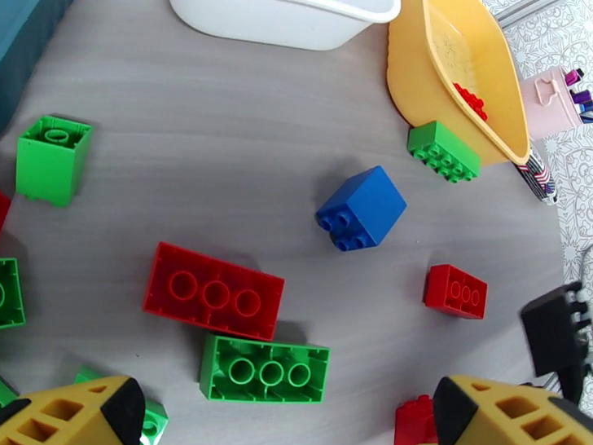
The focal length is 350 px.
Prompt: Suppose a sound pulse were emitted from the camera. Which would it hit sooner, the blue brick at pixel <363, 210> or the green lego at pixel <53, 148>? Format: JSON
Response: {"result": "the green lego"}

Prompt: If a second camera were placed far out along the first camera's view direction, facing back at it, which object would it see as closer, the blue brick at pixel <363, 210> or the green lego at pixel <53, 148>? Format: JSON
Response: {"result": "the blue brick"}

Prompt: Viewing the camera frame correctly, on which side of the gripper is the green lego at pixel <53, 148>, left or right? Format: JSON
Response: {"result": "left"}

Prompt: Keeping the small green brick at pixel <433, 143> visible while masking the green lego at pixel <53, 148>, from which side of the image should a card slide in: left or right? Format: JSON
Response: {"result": "left"}

